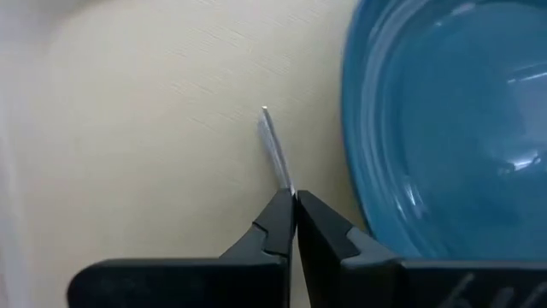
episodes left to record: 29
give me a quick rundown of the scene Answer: A black gripper reaches in from the bottom with a thin silvery utensil at its fingertips. A glossy blue dish is partly in view on the right, and the surface underneath is pale cream.
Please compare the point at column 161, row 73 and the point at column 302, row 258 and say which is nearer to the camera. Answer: The point at column 302, row 258.
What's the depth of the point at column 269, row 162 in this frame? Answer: 134 mm.
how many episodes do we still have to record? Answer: There are 29 episodes left to record.
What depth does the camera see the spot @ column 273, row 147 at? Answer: 135 mm.
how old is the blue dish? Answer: can't tell from a photo
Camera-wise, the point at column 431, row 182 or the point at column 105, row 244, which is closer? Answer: The point at column 105, row 244.
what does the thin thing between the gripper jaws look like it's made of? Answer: shiny metal
